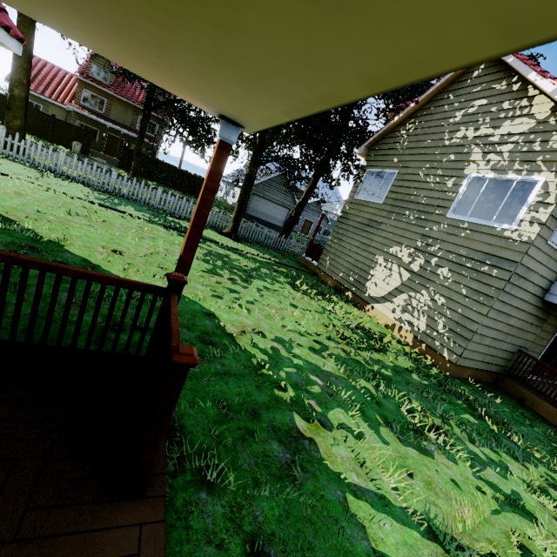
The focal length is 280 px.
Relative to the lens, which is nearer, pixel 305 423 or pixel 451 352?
pixel 305 423

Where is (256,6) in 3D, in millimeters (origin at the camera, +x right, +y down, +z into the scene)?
(-71, -874, 895)

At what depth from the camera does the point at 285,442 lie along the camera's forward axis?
123 inches

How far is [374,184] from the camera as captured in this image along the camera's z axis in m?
12.2

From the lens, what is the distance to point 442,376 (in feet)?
22.2

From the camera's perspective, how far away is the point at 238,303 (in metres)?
6.39

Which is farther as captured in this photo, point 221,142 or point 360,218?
point 360,218

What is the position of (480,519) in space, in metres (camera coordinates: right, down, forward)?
(2.34, 2.78, 3.22)

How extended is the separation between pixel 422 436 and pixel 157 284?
5.40m

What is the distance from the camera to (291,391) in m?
4.07

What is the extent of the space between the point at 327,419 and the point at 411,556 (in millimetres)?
1511

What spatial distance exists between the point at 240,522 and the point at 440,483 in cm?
277

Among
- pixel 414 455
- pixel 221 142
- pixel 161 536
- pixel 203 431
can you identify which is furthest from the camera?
pixel 414 455

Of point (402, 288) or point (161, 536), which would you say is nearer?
point (161, 536)

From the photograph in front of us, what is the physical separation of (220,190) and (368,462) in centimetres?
4676

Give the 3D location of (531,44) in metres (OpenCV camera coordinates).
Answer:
(0.58, -0.53, 0.63)

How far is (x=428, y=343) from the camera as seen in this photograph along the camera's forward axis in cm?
826

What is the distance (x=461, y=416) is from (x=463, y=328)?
2785 millimetres

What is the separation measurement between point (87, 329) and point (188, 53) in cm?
340

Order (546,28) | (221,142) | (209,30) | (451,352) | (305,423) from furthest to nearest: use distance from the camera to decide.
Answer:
(451,352), (305,423), (221,142), (209,30), (546,28)

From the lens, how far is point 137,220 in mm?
9742

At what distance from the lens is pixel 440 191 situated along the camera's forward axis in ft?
30.2

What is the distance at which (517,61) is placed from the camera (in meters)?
7.82
